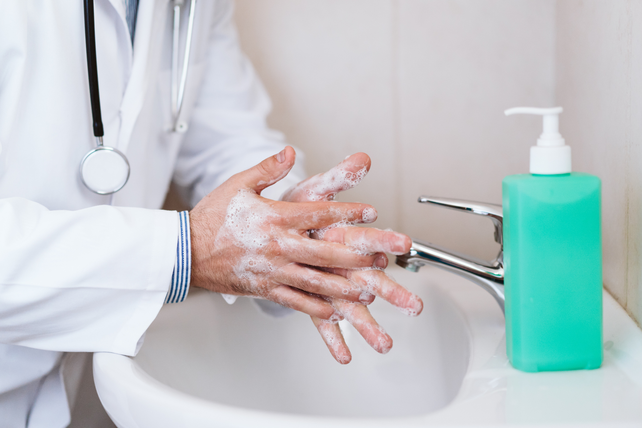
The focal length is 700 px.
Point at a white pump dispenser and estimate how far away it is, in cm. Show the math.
Position in the image: (547, 143)
Edges: (535, 107), (557, 173)
Size in the image = √((557 - 535)² + (173 - 107)²) = 70 px
Physical size ≈ 5.3 cm
Distance = focal length × physical size / size in the image = 700 × 5.3 / 70 = 53.0 cm
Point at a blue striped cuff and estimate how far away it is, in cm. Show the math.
Position in the image: (181, 262)
Edges: (177, 302), (187, 211)
Size in the image = √((187 - 177)² + (302 - 211)²) = 92 px
Physical size ≈ 7.9 cm
Distance = focal length × physical size / size in the image = 700 × 7.9 / 92 = 60.1 cm
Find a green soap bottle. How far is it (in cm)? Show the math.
Position in the image: (552, 259)
Edges: (548, 109), (556, 369)
Size in the image = √((556 - 548)² + (369 - 109)²) = 260 px
Physical size ≈ 20.0 cm
Distance = focal length × physical size / size in the image = 700 × 20.0 / 260 = 53.8 cm
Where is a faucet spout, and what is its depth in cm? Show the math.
Position in the image: (460, 260)
Edges: (413, 240), (502, 271)
Size in the image = √((502 - 413)² + (271 - 240)²) = 94 px
Physical size ≈ 8.6 cm
Distance = focal length × physical size / size in the image = 700 × 8.6 / 94 = 64.0 cm
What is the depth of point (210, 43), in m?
0.882
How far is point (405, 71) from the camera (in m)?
0.900
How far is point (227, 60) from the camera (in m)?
0.874
